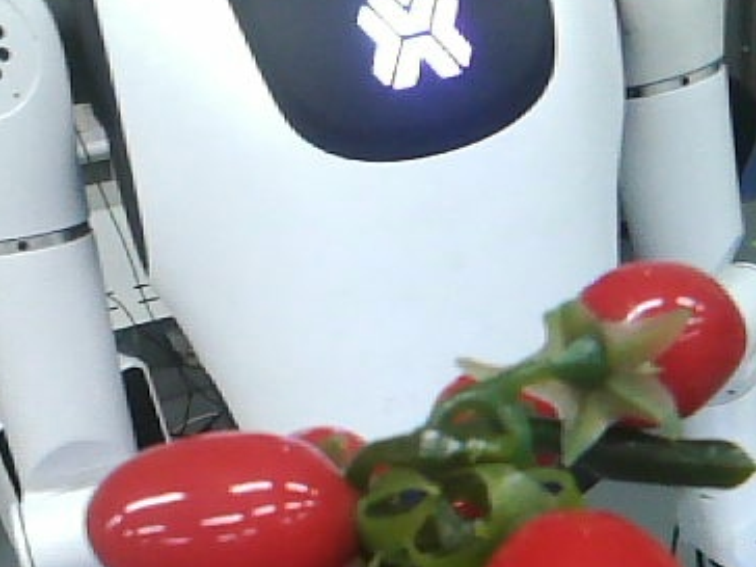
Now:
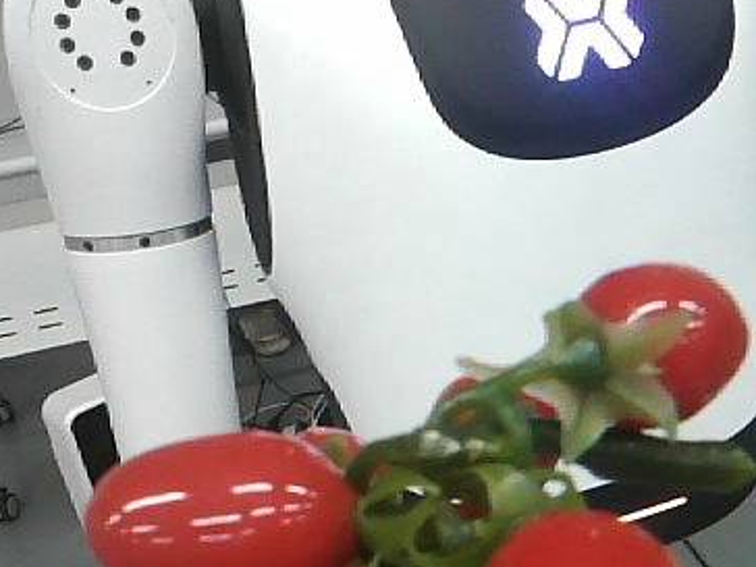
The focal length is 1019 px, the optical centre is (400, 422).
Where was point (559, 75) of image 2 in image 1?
[395, 85]
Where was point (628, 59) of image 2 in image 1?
[458, 69]
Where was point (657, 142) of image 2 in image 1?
[492, 145]
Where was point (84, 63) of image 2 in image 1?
out of view
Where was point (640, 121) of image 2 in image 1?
[473, 126]
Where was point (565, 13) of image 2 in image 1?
[397, 27]
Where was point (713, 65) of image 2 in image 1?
[537, 73]
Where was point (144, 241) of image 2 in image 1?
[22, 245]
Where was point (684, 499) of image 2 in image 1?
hidden
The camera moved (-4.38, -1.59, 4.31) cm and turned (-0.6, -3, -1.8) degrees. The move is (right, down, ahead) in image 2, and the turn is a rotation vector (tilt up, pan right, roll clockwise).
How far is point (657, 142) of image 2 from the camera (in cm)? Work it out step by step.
Match in image 1: (492, 145)
Lens distortion: small
Corrected for the turn = (492, 145) rotated by (0.6, 3, 1.8) degrees = (555, 136)
Shift in x = 555 - 657 = -102 px
Pixels from centre = 555 - 400 = 155 px
Depth = (focal length * move right - pixels from centre * move ahead) / shift = (1019 * (-4.38) - 155 * 4.31) / (-102) = (-4463.22 - 668.05) / (-102) = -5131.27 / (-102) = 50.3 cm
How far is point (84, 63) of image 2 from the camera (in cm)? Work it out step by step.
Match in image 1: out of view, so can't triangulate
Depth ~ 50.6 cm
